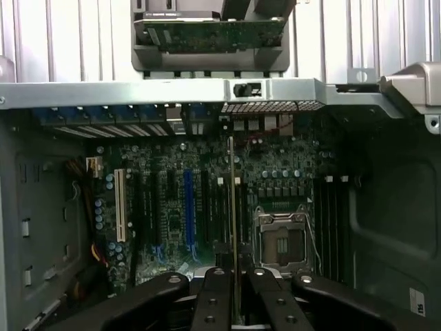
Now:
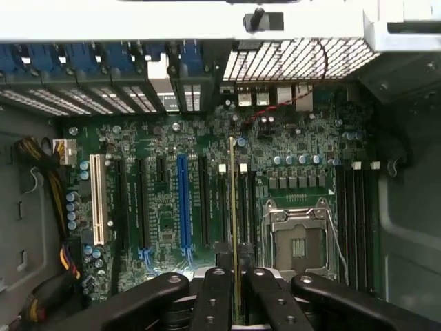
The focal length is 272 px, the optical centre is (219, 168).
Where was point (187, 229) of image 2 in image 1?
[191, 230]
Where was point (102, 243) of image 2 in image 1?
[123, 240]
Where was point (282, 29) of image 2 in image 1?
[260, 94]
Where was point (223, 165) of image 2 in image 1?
[221, 178]
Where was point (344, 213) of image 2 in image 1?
[320, 217]
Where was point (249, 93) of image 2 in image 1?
[242, 120]
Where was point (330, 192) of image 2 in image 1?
[308, 200]
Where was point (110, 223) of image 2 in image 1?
[130, 224]
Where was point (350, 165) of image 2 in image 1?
[324, 178]
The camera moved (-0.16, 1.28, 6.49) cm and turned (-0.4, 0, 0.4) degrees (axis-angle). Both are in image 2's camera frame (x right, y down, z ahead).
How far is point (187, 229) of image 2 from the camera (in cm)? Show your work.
Same point in image 1: (191, 230)
Lens distortion: small
With the camera's turn undone = (191, 230) rotated by (0.4, 0, -0.4) degrees = (191, 228)
Disparity in x = 191 − 187 = 4 px, too small to triangulate
Depth ≈ 27.0 cm
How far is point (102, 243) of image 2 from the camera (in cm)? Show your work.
Same point in image 1: (123, 240)
Lens distortion: small
With the camera's turn undone = (123, 240) rotated by (0.4, 0, -0.4) degrees = (124, 239)
Disparity in x = 124 − 102 = 22 px
Pixels from centre = 124 − 219 = -95 px
Depth = (focal length × move right − pixels from centre × move ahead) ÷ disparity = (272 × (-0.16) − (-95) × 6.49) ÷ 22 = (-43.52 − (-616.55)) ÷ 22 = 573.03 ÷ 22 = 26.0 cm
